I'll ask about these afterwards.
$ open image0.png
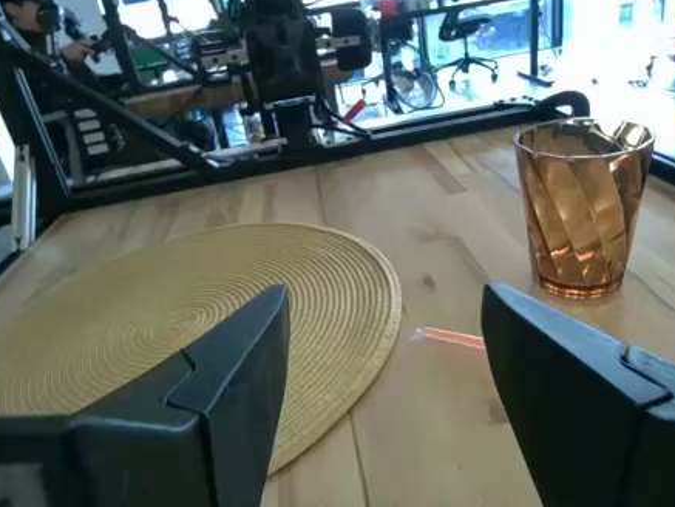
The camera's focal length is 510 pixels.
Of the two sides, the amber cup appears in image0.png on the right.
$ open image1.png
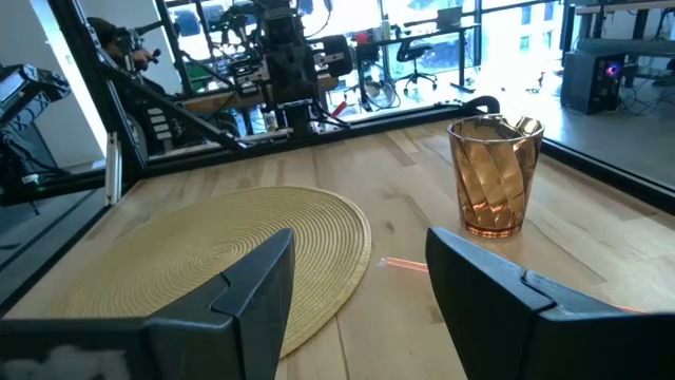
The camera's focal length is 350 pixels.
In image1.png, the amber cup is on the right.
